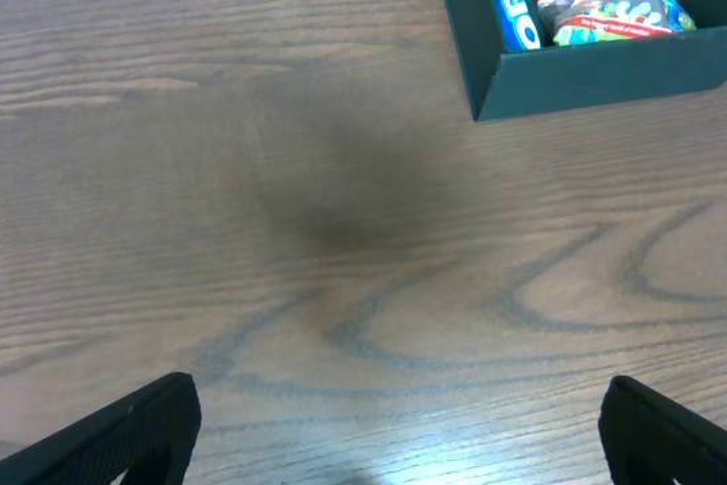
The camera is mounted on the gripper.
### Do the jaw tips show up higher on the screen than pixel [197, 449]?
Yes

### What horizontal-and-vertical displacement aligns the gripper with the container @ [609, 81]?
Right 6.1 in, then up 1.5 in

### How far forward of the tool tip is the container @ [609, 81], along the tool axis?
10.5 in

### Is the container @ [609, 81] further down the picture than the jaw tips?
No

